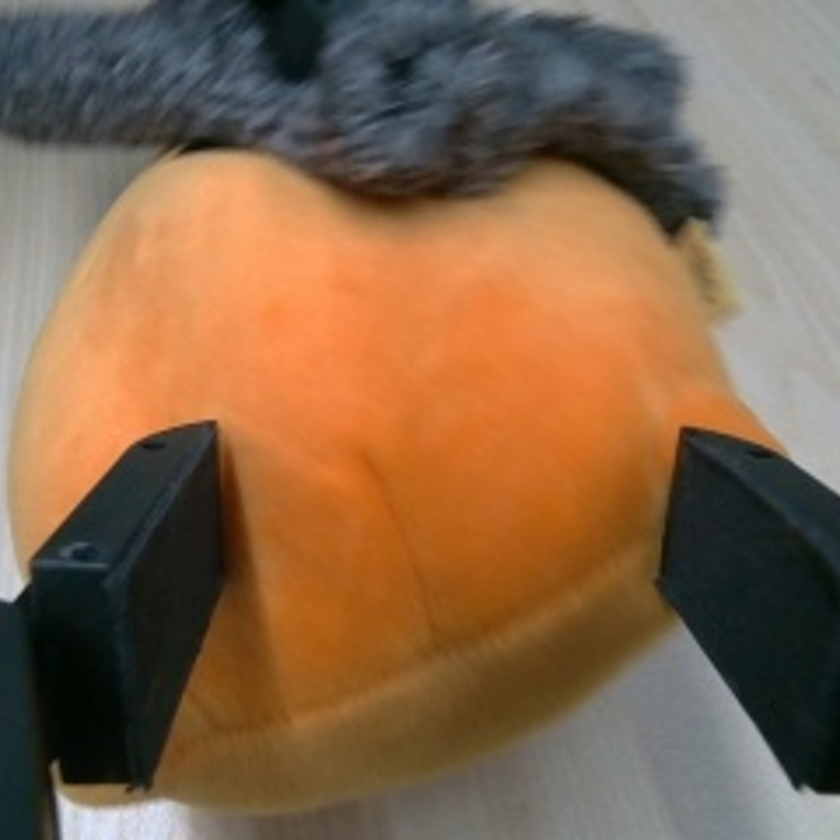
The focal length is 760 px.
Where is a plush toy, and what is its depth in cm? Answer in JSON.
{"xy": [383, 285], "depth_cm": 9.9}
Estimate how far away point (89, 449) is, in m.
0.100
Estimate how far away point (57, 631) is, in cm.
6.4
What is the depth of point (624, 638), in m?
0.100
